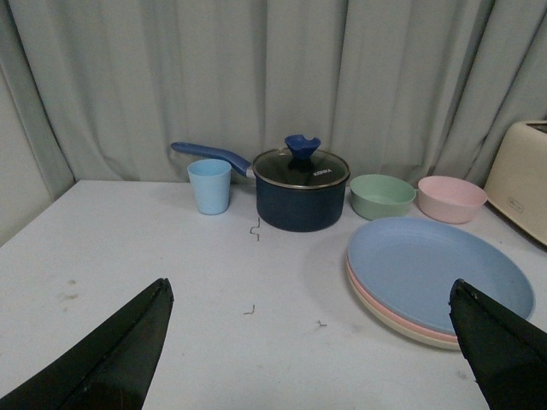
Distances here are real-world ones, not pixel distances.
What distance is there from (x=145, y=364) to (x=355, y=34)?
22.40 inches

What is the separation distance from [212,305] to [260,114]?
0.358 metres

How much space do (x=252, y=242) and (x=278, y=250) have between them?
4.7 centimetres

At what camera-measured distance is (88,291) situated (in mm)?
453

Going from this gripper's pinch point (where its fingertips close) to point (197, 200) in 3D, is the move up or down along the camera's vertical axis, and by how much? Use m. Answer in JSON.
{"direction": "up", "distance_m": 0.039}

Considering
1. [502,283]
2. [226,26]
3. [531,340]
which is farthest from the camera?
[226,26]

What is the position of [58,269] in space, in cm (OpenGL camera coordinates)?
(-31.2, -8.6, -49.1)

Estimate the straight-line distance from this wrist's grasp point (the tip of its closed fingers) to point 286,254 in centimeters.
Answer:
42.6

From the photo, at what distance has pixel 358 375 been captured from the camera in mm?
353

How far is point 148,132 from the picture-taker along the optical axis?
64.5cm

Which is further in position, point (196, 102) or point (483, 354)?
point (196, 102)

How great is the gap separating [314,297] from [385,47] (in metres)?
0.410

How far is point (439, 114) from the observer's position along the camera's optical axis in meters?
0.609

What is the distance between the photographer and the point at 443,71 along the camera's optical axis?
572 millimetres

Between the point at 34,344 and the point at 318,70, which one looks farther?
the point at 318,70

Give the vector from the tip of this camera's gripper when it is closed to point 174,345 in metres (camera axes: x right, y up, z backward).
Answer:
(-0.119, -0.130, -0.278)

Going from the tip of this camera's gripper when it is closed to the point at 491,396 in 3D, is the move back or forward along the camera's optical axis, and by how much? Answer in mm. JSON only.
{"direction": "back", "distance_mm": 18}

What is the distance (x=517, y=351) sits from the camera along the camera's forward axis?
7.5 centimetres

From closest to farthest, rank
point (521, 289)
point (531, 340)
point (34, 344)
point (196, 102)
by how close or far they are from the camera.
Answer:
point (531, 340) → point (34, 344) → point (521, 289) → point (196, 102)

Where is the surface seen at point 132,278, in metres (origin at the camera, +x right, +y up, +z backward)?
(-0.197, -0.095, -0.476)

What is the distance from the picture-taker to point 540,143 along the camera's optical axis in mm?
547

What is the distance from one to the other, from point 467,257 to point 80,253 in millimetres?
584

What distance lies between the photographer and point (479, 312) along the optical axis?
8.6cm

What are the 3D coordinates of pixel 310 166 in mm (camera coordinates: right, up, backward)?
(63, 73, -578)

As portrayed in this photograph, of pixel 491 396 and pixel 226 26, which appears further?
pixel 226 26

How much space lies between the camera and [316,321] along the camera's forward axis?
0.412 m

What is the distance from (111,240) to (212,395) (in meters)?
0.328
